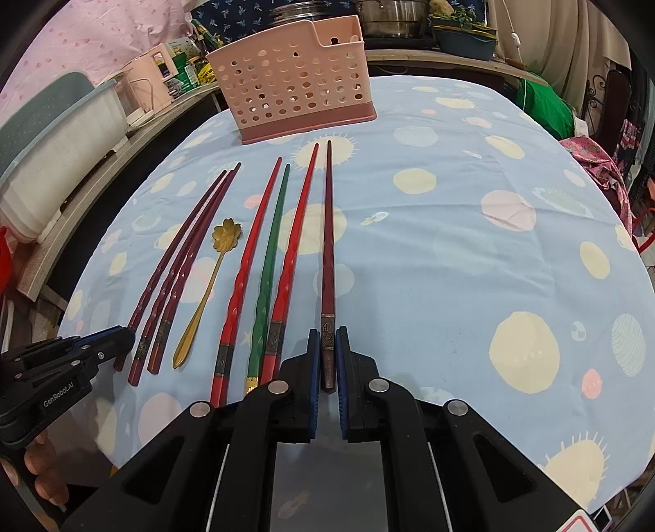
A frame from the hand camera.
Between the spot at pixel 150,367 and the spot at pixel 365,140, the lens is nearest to the spot at pixel 150,367.
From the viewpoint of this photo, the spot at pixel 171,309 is 6.3 inches away.
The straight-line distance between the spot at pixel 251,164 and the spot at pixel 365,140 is 5.1 inches.
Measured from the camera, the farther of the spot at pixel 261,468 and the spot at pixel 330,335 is the spot at pixel 330,335.
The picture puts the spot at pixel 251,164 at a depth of 10.1 inches.
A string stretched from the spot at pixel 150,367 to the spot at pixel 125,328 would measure 1.7 inches.
